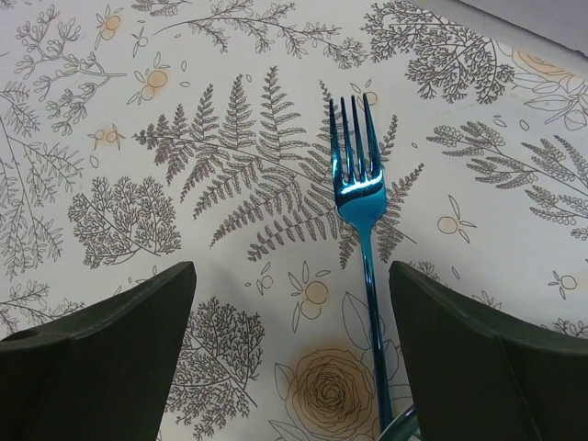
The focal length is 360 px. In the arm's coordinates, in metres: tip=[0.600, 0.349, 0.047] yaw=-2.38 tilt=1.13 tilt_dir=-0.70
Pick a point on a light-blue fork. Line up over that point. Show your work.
Light-blue fork: pixel (360, 193)
Going straight down, the gripper lands at: (301, 276)
Offset right in the image ≈ 0.029 m
Offset up in the image ≈ 0.039 m
Image right, in the arm's axes = (cos(yaw), sin(yaw)) = (cos(-2.38), sin(-2.38)) = (-0.724, -0.690)
Image up, in the arm's axes = (-sin(yaw), cos(yaw)) = (0.690, -0.724)
Move = offset right * image right + offset up * image up = 0.029 * (-0.724, -0.690) + 0.039 * (0.690, -0.724) = (0.006, -0.048) m
Goal = tip + move = (0.600, 0.349) + (0.006, -0.048) = (0.606, 0.301) m
Length of the move = sqrt(0.006^2 + (-0.048)^2) = 0.048 m
Lined up before moving (within 0.02 m)? 0.048 >= 0.02, so no
